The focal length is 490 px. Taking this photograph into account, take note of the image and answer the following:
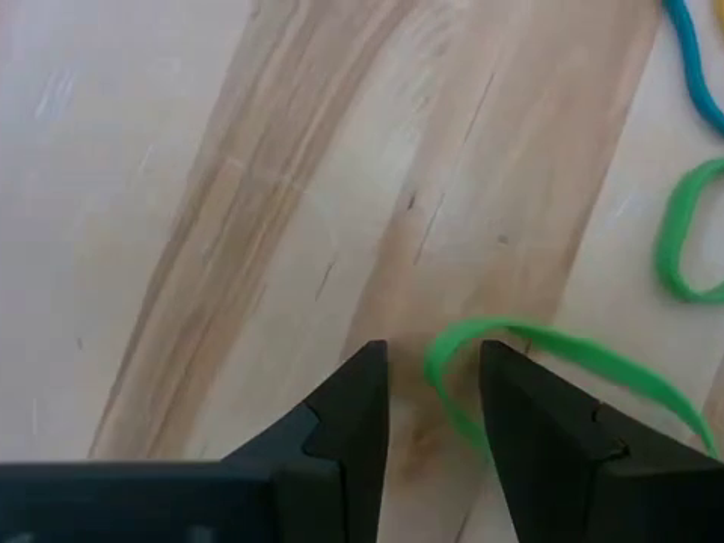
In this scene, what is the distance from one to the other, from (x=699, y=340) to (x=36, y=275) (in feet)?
0.48

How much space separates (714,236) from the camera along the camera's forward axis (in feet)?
0.36

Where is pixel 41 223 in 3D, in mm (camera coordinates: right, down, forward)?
(-66, -10, 105)

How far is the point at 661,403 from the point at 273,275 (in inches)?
3.70

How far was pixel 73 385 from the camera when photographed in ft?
0.35

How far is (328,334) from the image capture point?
107 mm

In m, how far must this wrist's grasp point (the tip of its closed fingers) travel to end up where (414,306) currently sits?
0.01

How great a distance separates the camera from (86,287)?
106 millimetres

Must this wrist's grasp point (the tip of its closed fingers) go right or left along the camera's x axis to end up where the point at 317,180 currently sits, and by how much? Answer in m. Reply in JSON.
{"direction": "left", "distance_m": 0.026}

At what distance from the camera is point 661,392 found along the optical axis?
0.359ft

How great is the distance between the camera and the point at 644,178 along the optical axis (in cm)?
10.8

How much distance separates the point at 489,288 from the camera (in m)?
0.11

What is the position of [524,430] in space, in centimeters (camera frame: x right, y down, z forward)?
(2.6, 2.6, 7.8)

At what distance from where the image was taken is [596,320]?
10.9 centimetres

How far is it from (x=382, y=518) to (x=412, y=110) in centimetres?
9.1

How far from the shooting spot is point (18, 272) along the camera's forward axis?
0.345 feet

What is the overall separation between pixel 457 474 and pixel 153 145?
0.10m

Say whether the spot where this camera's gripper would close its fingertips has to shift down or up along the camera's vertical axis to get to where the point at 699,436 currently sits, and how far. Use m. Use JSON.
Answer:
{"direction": "down", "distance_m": 0.019}

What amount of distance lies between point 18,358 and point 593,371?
0.410 ft

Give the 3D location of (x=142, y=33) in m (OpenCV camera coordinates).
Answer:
(-0.046, -0.049, 0.104)

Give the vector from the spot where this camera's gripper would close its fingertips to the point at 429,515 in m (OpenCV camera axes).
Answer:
(-0.002, 0.035, 0.000)

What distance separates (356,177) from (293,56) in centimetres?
2.9
